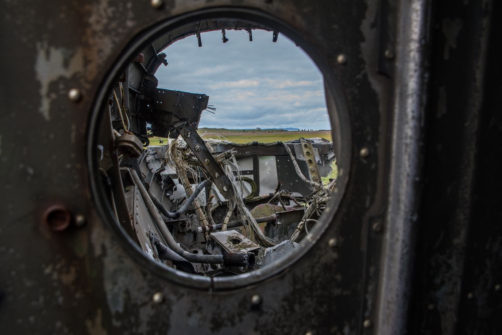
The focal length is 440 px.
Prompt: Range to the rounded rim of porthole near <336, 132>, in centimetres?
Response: 49.5

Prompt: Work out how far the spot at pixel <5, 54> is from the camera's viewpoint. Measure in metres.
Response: 0.423

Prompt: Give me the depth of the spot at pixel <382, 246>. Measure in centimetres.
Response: 48.4

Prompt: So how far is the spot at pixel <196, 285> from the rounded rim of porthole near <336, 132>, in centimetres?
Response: 22.7

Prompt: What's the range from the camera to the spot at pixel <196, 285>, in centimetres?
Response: 46.6

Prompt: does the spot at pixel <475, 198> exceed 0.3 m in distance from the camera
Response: yes

